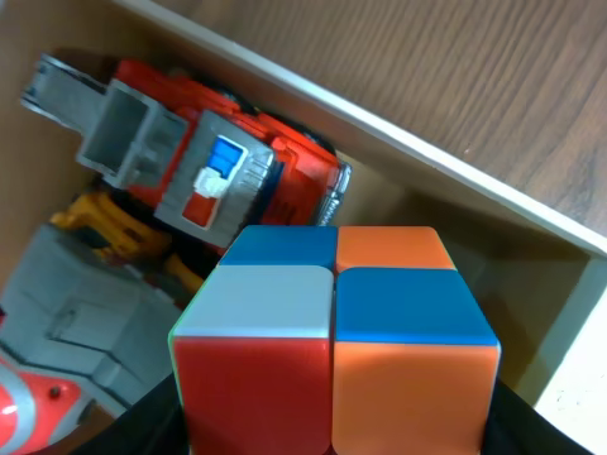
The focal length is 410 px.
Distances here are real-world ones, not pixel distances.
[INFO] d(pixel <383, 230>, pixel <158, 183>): 2.9 in
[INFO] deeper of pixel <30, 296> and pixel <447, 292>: pixel <30, 296>
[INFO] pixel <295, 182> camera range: 5.5 in
